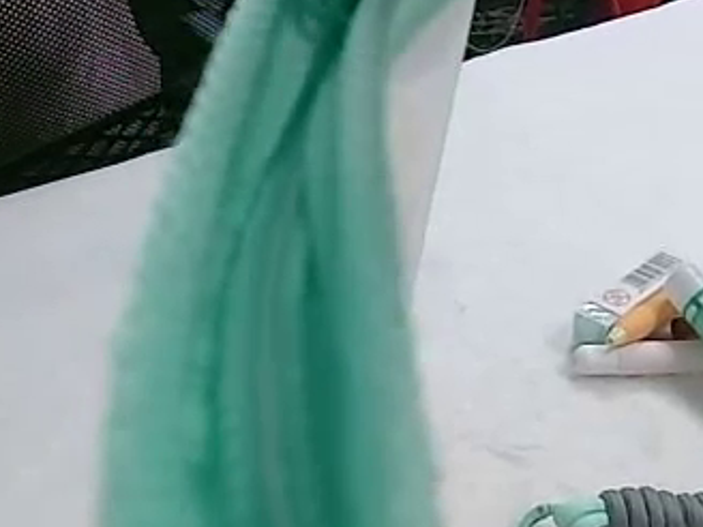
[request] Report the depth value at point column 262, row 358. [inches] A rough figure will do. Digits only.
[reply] 5
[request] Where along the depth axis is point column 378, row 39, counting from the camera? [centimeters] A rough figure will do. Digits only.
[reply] 14
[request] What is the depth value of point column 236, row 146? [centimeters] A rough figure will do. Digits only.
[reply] 13
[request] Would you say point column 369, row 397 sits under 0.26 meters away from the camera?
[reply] Yes
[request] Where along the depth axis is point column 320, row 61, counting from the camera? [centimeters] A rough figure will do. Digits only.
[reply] 14
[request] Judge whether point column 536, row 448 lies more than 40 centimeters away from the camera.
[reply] No
